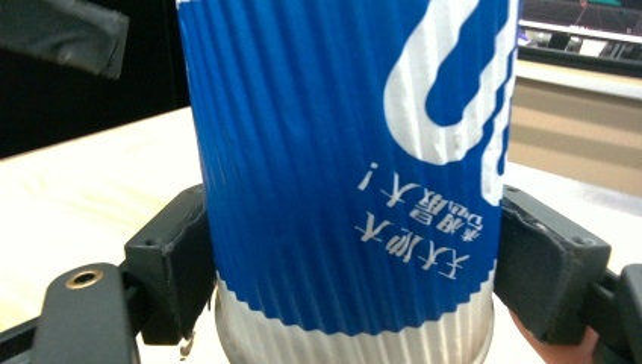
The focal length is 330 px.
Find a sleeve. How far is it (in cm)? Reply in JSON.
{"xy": [344, 162], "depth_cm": 5.0}
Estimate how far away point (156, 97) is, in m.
1.232
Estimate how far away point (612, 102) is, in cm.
120.9
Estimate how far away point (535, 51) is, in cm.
94.6
